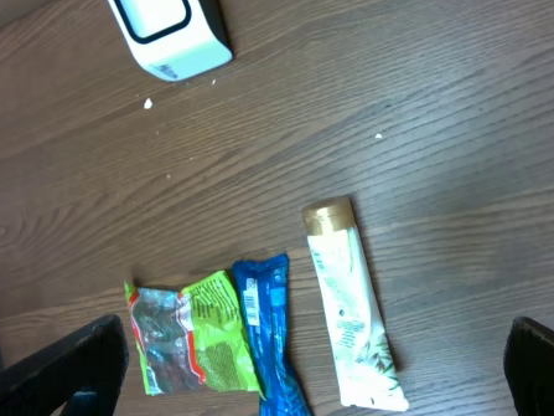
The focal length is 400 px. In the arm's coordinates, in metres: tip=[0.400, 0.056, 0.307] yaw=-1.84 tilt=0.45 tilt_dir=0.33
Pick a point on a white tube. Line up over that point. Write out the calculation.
White tube: pixel (371, 390)
Going straight down, the gripper lands at: (397, 207)
Gap right in the image ≈ -0.019 m
Gap up in the image ≈ -0.174 m
Image right, in the arm's axes = (cos(yaw), sin(yaw)) = (cos(-1.84), sin(-1.84)) = (-0.266, -0.964)
Image up, in the arm's axes = (-sin(yaw), cos(yaw)) = (0.964, -0.266)
Move = gap right × image right + gap up × image up = -0.019 × (-0.266, -0.964) + (-0.174) × (0.964, -0.266) = (-0.163, 0.065) m
New position = tip + move = (0.400, 0.056) + (-0.163, 0.065) = (0.237, 0.121) m
Distance to move = √((-0.163)² + 0.065²) = 0.175 m
Lined up already (within 0.02 m)? 0.175 ≥ 0.02, so no
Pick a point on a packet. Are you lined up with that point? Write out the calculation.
Packet: pixel (191, 345)
Going straight down, the gripper lands at: (397, 207)
Gap right in the image ≈ -0.230 m
Gap up in the image ≈ -0.168 m
Image right, in the arm's axes = (cos(yaw), sin(yaw)) = (cos(-1.84), sin(-1.84)) = (-0.266, -0.964)
Image up, in the arm's axes = (-sin(yaw), cos(yaw)) = (0.964, -0.266)
Move = gap right × image right + gap up × image up = -0.230 × (-0.266, -0.964) + (-0.168) × (0.964, -0.266) = (-0.101, 0.266) m
New position = tip + move = (0.400, 0.056) + (-0.101, 0.266) = (0.299, 0.322) m
Distance to move = √((-0.101)² + 0.266²) = 0.285 m
Lined up (within 0.02 m)? 0.285 ≥ 0.02, so no
